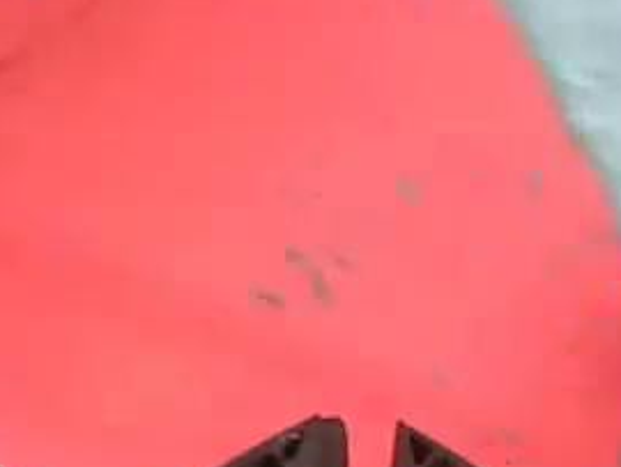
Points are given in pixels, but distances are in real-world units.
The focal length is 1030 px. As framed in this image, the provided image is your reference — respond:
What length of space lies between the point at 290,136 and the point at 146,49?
1.36 inches

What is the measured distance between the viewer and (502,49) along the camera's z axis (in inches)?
8.90

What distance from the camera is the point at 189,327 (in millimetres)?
229

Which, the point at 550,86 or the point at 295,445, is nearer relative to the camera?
the point at 295,445

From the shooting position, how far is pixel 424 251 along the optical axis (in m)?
0.23

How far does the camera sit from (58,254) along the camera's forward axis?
227mm

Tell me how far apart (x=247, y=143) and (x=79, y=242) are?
0.04 meters

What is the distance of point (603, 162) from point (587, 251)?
0.068ft

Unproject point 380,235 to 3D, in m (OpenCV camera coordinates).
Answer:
(0.015, 0.000, 0.229)

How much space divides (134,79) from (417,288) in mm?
75

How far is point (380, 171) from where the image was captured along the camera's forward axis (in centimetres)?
22.7

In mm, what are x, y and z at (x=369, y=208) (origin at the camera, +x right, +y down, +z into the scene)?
(13, -6, 228)

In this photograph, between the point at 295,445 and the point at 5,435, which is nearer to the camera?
the point at 295,445

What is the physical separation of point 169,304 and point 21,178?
40mm

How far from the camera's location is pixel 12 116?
0.22 m

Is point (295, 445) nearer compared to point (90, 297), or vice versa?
point (295, 445)

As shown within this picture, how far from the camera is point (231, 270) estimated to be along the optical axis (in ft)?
0.75

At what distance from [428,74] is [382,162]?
0.070 ft

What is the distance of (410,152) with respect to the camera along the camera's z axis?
22.7 cm

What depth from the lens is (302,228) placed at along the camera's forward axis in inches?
8.98

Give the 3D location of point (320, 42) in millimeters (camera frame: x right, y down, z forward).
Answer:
(2, -41, 224)
